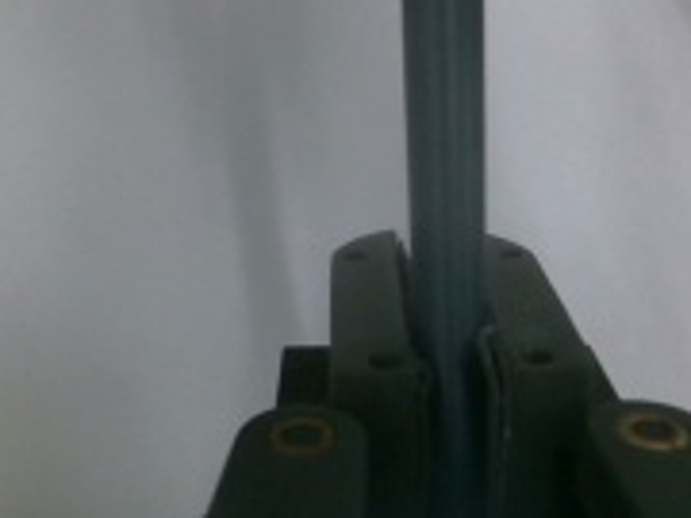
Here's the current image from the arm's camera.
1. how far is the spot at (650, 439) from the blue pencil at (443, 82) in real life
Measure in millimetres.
About 35 mm.
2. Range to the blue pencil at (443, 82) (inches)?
About 2.9 in.
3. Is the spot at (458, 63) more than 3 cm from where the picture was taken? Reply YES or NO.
YES.
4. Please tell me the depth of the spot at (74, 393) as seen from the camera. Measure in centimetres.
About 15.0 cm.
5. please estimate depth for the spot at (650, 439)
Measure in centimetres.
About 6.9 cm.
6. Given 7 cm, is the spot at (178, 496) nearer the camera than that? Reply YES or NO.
NO.
